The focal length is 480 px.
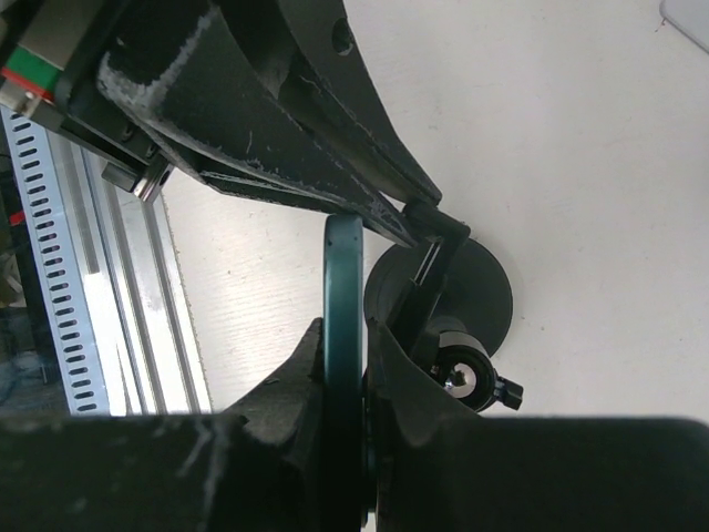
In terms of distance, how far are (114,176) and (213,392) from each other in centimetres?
27.7

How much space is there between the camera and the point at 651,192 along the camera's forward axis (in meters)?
0.35

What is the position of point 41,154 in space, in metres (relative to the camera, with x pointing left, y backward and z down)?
(0.272, -0.415, -0.097)

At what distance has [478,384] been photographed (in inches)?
7.11

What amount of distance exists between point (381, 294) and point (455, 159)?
0.393 feet

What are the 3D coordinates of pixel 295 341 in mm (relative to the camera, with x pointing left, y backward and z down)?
(48, -388, 62)

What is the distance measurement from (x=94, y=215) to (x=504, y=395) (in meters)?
0.37

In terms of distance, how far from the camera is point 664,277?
354mm

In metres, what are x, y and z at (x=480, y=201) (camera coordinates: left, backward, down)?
(-0.097, -0.369, -0.050)

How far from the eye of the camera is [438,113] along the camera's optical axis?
37.2 centimetres

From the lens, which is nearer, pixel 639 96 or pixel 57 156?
pixel 639 96

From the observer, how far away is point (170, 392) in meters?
0.41

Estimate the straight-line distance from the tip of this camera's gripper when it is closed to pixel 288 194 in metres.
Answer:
0.06

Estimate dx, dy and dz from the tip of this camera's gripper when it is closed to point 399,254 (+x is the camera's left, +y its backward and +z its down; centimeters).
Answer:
(-3.4, -20.9, -2.8)

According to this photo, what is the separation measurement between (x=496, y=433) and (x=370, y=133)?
0.400 feet

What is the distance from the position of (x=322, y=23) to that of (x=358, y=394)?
0.286 feet

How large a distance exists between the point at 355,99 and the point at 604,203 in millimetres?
293

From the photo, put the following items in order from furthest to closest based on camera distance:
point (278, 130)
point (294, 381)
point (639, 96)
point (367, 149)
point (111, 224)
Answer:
point (111, 224)
point (639, 96)
point (367, 149)
point (278, 130)
point (294, 381)

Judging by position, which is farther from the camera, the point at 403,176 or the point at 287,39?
the point at 403,176

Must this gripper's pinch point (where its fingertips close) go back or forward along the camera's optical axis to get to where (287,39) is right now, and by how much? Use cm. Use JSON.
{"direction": "back", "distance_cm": 3.9}

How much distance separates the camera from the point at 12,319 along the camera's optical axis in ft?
4.13

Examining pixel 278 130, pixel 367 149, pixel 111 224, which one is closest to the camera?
pixel 278 130

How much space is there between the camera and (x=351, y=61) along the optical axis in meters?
0.13

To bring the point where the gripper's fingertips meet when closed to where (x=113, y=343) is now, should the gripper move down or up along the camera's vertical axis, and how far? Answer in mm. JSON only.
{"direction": "down", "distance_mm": 47}

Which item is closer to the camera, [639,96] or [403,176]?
[403,176]

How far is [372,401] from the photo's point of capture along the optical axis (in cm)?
8.2

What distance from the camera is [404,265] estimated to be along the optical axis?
35.3 cm
